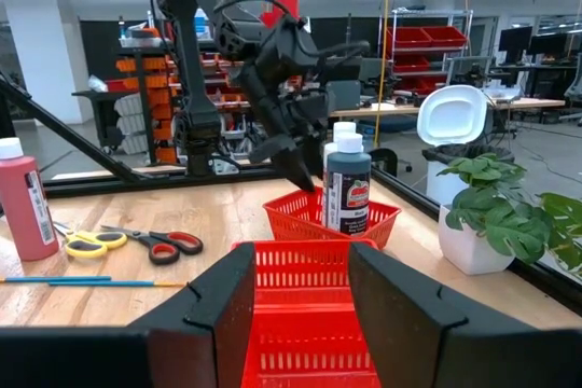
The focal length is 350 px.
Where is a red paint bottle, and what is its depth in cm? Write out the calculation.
Pixel: (14, 167)
Edges: (5, 138), (40, 259)
Apparent size = sqrt((40 - 5)^2 + (259 - 138)^2) = 126 px
Physical size ≈ 16.5 cm
Depth = focal length * physical size / apparent size = 350 * 16.5 / 126 = 45.8 cm
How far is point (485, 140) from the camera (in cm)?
215.5
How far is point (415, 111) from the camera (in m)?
2.25
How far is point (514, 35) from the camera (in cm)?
420.8
